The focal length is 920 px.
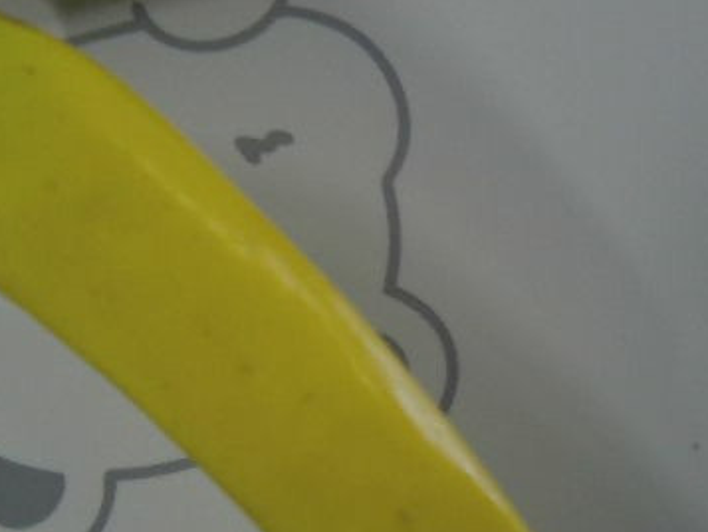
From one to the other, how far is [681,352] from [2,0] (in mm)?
146

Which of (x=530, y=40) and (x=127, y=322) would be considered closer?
(x=127, y=322)

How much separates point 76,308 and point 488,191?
90 mm

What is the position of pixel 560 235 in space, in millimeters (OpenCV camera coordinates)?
(40, -6, 179)

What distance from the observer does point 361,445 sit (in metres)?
0.112

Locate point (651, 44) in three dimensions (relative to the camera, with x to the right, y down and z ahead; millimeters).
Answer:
(59, -44, 184)

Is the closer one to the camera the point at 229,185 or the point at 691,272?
the point at 229,185

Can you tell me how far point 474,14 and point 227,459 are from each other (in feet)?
0.358

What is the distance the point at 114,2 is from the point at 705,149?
118mm

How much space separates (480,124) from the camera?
182mm

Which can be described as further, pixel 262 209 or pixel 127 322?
pixel 262 209

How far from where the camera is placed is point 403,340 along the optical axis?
17.7cm

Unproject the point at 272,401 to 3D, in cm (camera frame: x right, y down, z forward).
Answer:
(-1.0, 1.7, 11.2)

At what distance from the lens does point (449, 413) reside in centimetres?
17.5

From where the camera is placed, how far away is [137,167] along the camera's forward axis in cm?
11.6

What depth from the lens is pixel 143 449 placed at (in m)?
0.175

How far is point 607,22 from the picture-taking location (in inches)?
7.26

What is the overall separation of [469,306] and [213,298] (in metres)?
0.075

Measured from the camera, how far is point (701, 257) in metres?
0.178

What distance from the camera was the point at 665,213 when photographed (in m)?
0.179

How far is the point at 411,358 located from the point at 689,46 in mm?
83
